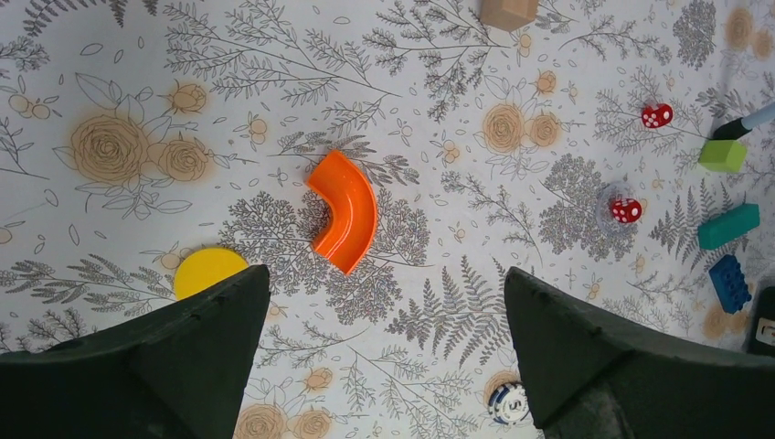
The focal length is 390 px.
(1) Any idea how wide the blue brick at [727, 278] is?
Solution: about 3.2cm
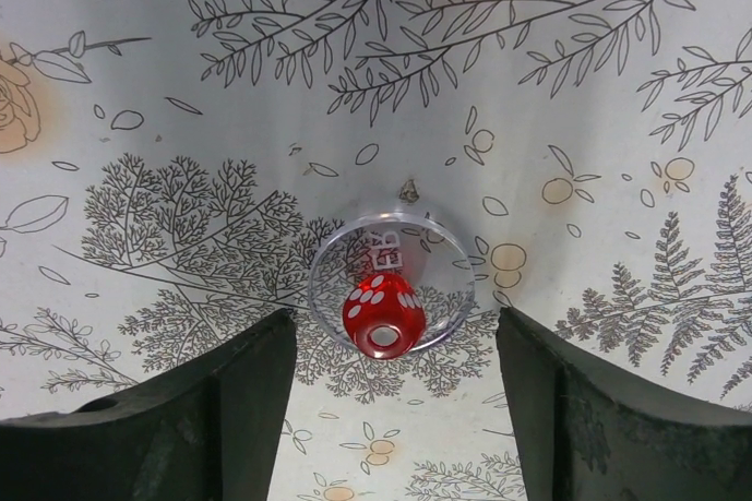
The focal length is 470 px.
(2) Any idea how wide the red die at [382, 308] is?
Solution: about 2.1cm
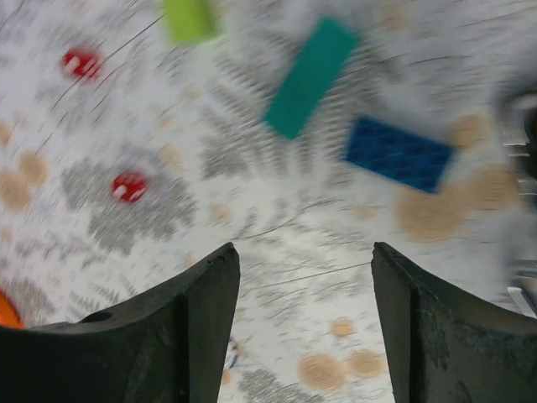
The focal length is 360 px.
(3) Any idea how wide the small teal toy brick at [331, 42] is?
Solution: about 2.5cm
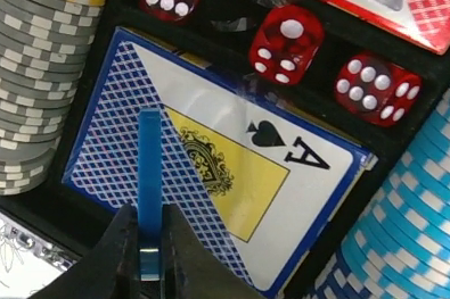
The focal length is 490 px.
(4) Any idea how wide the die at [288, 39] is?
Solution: about 1.9cm
